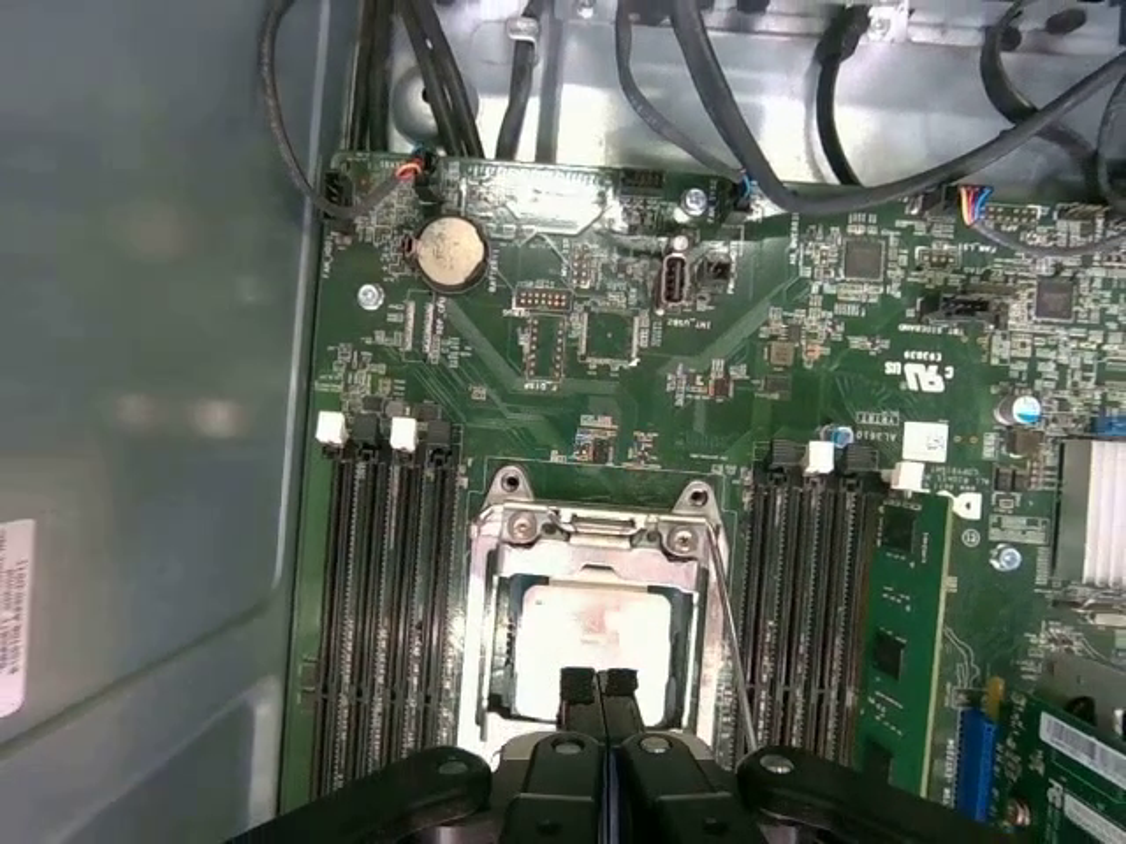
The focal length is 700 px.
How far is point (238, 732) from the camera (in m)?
0.189
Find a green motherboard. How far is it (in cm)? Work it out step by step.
Position in the image: (877, 378)
Opposite edges: (303, 483), (1060, 483)
Span in pixels = 1060 - 303 = 757 px
Physical span ≈ 22.5 cm
Distance = focal length · physical span / span in pixels = 700 · 22.5 / 757 = 20.8 cm
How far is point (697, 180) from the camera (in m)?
0.208
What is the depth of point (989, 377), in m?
0.207
